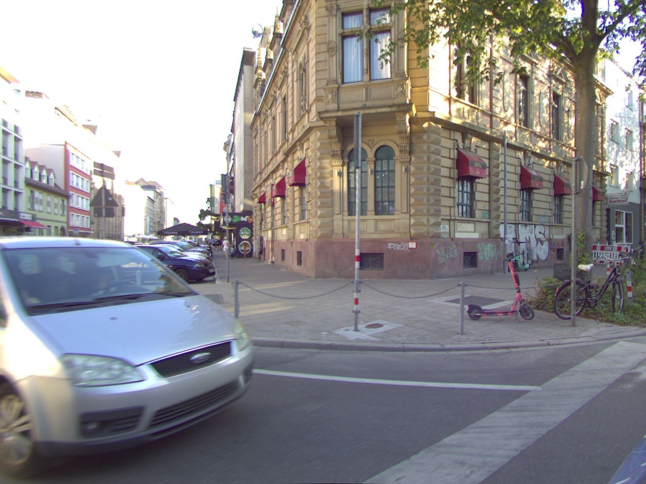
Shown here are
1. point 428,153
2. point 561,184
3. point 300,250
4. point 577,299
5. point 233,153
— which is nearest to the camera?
point 577,299

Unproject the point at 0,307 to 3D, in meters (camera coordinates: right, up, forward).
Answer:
(-2.73, -0.54, 3.51)

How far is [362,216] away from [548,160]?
11.0 m

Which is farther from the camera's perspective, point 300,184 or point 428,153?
point 300,184

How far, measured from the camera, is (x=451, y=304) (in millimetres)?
8328

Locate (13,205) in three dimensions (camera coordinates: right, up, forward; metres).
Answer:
(-32.96, 3.74, 43.81)

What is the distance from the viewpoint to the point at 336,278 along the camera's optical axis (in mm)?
12915

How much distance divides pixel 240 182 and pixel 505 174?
24028 millimetres

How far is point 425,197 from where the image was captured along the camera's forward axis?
1256 cm

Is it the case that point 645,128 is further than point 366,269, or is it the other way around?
point 645,128

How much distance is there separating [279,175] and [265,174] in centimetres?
461

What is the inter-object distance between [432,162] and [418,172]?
0.56 m

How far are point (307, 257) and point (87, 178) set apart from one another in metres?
69.7

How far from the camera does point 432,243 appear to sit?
12539 millimetres

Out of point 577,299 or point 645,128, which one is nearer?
point 577,299

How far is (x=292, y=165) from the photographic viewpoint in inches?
688

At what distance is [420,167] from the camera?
12.6 metres

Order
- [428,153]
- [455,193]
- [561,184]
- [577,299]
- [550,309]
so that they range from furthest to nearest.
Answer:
[561,184] → [455,193] → [428,153] → [550,309] → [577,299]

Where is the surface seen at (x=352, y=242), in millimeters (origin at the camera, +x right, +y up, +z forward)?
(998, -8, 13290)

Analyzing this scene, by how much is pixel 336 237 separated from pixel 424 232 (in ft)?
9.58

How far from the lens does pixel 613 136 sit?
24437mm

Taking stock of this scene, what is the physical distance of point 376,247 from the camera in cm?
1303

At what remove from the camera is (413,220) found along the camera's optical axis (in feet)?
41.7
